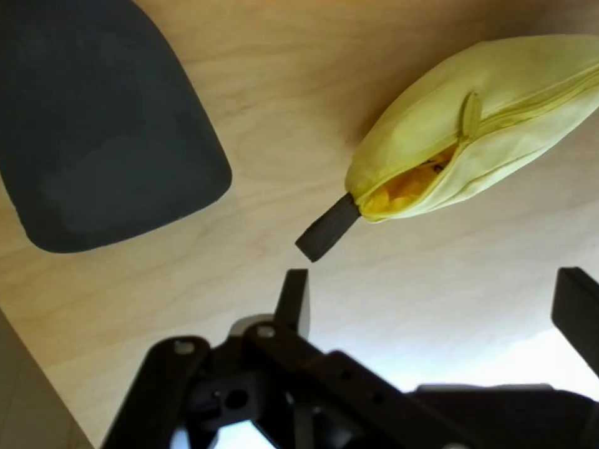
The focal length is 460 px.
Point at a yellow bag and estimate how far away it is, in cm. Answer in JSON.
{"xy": [495, 125], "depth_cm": 25.7}
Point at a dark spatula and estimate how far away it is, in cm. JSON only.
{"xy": [97, 136], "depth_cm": 20.4}
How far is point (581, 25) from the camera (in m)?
0.303
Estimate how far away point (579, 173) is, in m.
0.377
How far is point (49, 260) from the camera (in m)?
0.256
